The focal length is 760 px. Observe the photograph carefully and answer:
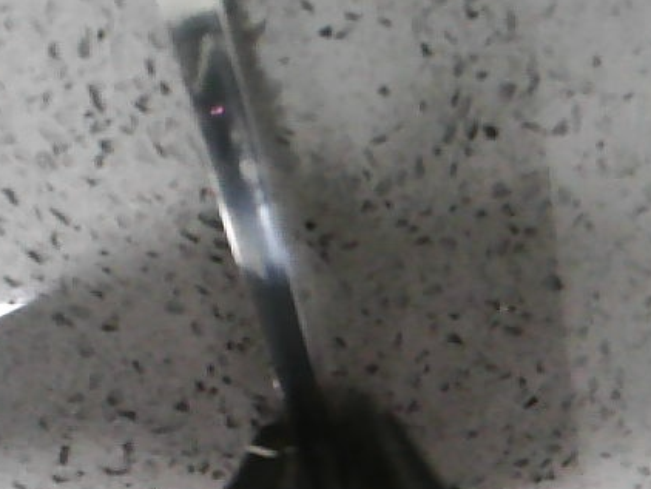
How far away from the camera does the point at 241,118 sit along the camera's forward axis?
109mm

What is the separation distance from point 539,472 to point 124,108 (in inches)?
3.56

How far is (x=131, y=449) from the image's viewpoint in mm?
118

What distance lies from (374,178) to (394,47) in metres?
0.02

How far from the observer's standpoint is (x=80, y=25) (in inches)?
4.08

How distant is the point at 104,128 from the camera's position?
107mm

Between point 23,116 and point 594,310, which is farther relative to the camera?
point 594,310

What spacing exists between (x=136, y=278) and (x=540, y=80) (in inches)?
2.65

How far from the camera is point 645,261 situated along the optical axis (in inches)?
4.93

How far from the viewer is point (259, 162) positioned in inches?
4.36

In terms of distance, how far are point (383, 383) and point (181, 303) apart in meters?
0.04

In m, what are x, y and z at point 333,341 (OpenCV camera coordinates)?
(0.001, 0.015, 0.119)

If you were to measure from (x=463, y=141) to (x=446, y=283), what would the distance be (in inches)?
0.88

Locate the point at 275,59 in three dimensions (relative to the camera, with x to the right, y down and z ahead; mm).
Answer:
(-7, -26, 109)

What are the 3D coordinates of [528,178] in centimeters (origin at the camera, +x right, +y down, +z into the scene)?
(3.1, -1.0, 11.9)

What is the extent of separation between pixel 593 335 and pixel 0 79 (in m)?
0.10

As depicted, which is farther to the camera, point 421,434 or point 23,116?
point 421,434

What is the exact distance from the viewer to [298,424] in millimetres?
120

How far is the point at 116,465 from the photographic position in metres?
0.12

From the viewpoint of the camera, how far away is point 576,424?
0.426 feet

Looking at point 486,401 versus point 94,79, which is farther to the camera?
point 486,401
